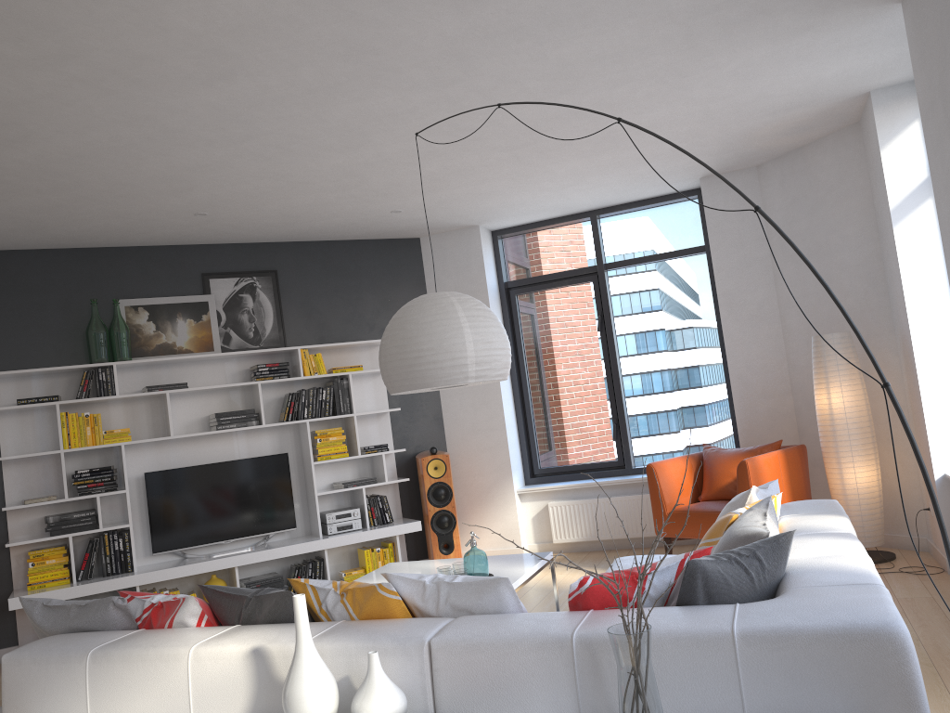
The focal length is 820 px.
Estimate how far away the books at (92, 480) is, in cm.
610.8
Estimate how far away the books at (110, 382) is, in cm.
621.7
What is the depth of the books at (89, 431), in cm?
613.1
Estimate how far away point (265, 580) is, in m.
6.46
